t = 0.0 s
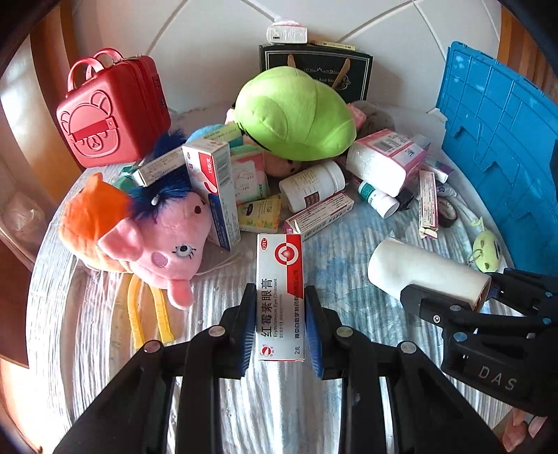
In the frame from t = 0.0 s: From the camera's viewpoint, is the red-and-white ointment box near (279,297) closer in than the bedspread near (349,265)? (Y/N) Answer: Y.
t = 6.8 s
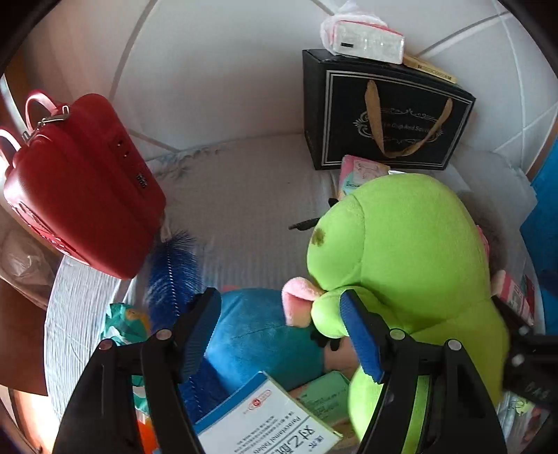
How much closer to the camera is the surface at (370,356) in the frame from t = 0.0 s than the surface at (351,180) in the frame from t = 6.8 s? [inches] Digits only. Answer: 7.5
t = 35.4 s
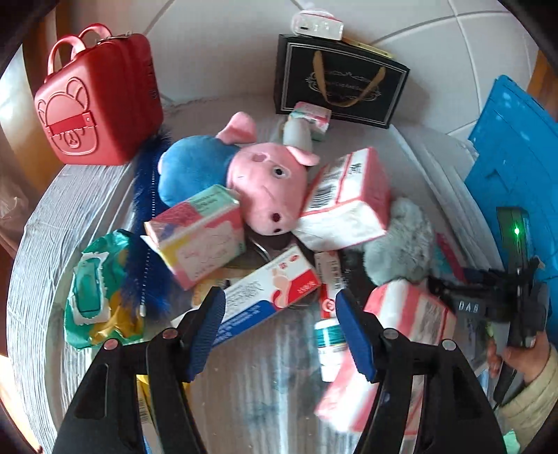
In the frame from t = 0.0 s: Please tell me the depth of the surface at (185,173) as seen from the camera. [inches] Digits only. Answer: 7.3
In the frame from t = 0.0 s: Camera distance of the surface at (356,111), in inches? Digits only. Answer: 11.8
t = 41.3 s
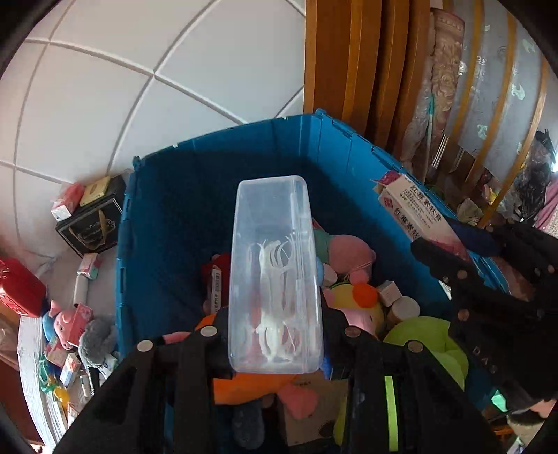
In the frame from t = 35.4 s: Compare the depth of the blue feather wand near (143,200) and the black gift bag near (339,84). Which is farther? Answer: black gift bag
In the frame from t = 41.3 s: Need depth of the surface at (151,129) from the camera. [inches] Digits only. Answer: 18.9
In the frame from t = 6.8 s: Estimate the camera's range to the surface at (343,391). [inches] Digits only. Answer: 4.7
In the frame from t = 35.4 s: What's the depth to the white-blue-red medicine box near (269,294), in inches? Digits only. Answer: 6.7
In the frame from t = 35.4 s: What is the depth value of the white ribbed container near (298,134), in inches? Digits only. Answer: 11.7
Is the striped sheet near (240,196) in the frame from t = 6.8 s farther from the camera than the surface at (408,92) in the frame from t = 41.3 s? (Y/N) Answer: N.
